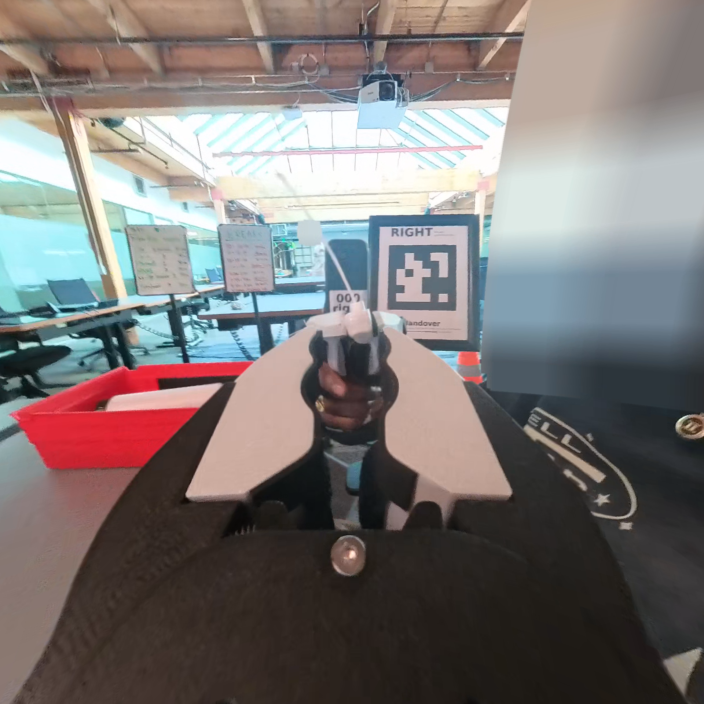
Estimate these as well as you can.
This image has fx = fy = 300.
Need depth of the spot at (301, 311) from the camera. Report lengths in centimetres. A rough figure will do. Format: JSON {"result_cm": 182}
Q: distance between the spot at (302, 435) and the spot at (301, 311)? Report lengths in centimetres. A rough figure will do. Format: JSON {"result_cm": 179}
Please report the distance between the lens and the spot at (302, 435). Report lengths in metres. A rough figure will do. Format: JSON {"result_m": 0.08}
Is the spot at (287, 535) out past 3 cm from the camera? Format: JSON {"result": true}
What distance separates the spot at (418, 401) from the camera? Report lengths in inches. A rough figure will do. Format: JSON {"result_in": 3}
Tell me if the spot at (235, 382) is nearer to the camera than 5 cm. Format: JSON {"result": false}
